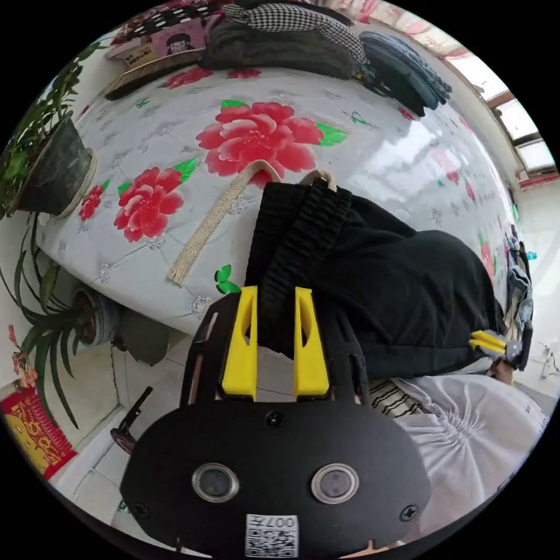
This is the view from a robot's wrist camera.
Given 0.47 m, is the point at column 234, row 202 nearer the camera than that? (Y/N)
Y

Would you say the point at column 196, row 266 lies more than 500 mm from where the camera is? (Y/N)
N

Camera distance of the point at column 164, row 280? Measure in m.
0.194 m

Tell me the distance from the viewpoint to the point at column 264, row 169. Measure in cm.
21.3 cm

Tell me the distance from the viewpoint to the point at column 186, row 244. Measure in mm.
199 mm

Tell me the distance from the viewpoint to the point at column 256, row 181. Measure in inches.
8.5 in

